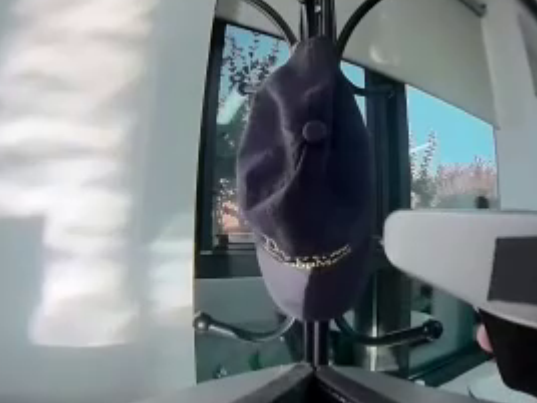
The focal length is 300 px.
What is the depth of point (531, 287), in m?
0.067
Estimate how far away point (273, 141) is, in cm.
23.5
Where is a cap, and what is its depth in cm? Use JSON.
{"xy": [307, 199], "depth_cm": 21.0}
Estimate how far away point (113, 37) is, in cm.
44.2
